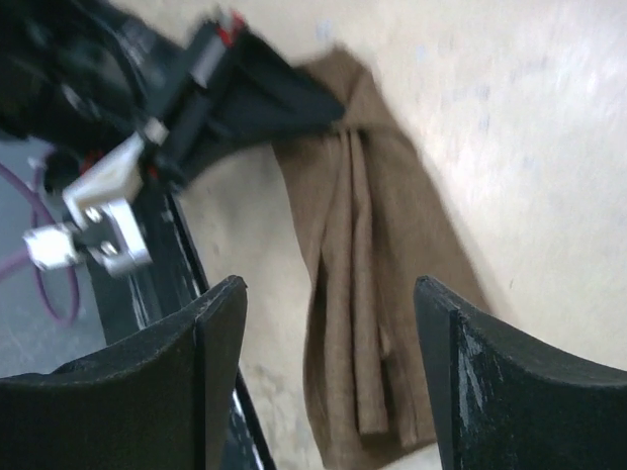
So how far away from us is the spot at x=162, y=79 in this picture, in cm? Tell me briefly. In this image, the depth of the spot at x=162, y=79 is roughly 23.8 centimetres.
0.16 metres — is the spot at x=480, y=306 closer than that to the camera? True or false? false
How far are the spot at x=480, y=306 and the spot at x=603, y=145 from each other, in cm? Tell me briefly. A string stretched from the spot at x=480, y=306 to the spot at x=603, y=145 would measure 10.8 centimetres.
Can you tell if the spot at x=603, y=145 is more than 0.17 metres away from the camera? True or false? true
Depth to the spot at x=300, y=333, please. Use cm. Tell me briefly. Looking through the camera, the spot at x=300, y=333 is about 29.9 centimetres away.
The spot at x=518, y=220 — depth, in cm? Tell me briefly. The spot at x=518, y=220 is at a depth of 24.0 centimetres.
